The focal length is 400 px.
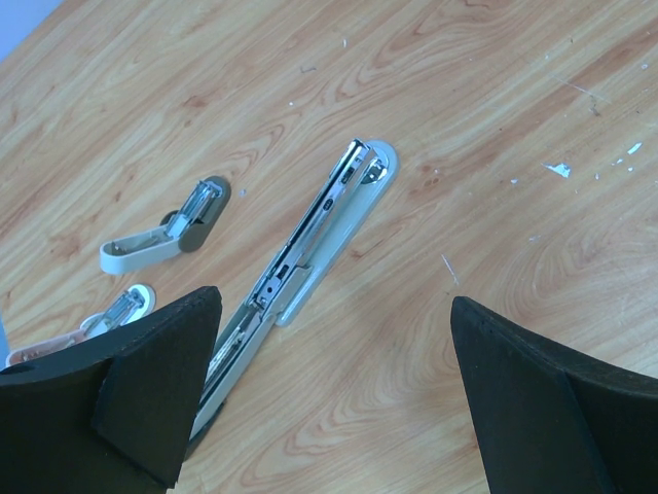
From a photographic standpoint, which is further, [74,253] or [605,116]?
[74,253]

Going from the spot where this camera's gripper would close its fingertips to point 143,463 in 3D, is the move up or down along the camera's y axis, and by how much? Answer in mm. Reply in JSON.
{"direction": "down", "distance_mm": 32}

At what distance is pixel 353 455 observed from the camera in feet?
0.876

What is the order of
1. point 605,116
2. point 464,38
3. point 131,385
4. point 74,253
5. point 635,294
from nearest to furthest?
1. point 131,385
2. point 635,294
3. point 605,116
4. point 464,38
5. point 74,253

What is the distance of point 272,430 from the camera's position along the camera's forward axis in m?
0.288

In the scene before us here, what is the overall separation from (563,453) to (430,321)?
0.634 ft

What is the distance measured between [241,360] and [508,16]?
1.024 feet

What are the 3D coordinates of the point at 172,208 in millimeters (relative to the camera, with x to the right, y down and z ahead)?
(-143, -37, 352)

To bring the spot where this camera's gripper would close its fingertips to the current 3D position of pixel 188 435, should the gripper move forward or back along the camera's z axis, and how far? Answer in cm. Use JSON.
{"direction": "back", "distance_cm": 2.7}

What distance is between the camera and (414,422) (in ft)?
0.846

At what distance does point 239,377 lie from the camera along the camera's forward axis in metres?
0.299

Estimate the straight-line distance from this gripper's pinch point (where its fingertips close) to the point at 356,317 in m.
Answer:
0.137

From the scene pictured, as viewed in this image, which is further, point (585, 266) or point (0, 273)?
point (0, 273)

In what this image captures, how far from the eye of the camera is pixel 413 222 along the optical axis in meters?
0.280

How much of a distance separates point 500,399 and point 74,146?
1.498ft

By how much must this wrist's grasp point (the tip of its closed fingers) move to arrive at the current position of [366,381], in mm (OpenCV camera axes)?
(22, 70, 123)

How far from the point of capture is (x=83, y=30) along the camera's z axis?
43.2 cm

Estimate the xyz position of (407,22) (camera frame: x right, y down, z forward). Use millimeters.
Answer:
(56, -177, 308)

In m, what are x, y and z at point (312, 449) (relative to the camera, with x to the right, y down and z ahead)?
(-0.016, 0.137, 0.277)

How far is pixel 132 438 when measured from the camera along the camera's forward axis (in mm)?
89

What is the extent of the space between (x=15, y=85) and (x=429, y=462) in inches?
22.40

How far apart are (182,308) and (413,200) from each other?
199mm

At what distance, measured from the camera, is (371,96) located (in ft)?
1.008

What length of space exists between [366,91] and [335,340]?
0.622ft

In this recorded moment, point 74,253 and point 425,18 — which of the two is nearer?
point 425,18

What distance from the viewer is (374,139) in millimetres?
299

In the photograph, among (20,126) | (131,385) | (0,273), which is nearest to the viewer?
(131,385)
